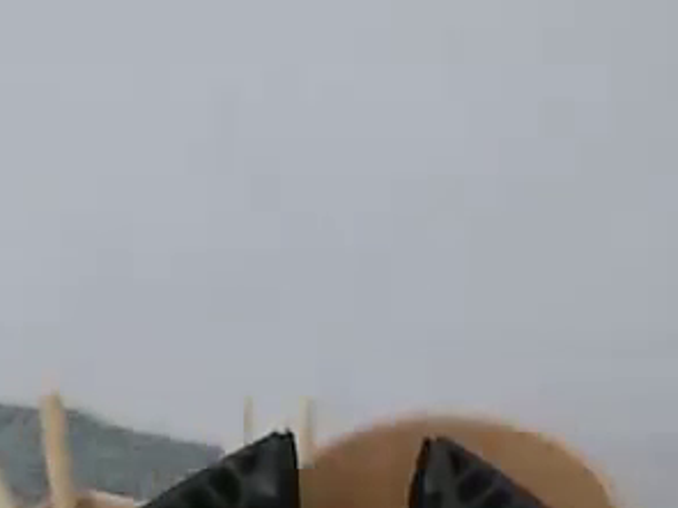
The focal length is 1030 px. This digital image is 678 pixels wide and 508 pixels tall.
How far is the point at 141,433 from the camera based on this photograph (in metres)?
0.582

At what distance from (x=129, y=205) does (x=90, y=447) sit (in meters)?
0.135

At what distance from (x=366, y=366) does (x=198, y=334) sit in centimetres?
9.3

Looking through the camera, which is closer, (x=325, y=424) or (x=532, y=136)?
(x=532, y=136)

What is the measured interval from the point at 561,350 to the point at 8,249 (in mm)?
300

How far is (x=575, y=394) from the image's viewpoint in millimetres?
506

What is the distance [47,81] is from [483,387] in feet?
0.859

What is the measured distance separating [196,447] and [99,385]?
71 millimetres

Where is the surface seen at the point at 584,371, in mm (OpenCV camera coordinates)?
(119, 57, 497)

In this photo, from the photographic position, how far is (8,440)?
568 millimetres

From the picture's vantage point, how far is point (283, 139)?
1.580ft

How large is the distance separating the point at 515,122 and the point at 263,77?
11.6 centimetres

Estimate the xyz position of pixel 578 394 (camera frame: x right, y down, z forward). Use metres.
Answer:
(0.118, 0.069, 0.506)

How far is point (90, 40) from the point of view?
1.598 feet

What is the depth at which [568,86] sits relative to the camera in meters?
0.427

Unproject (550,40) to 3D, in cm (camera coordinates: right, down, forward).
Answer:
(8.6, -8.7, 42.0)

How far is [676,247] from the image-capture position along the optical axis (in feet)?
1.477

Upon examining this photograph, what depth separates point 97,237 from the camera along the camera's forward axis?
545 millimetres

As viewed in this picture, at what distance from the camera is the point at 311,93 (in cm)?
46.5
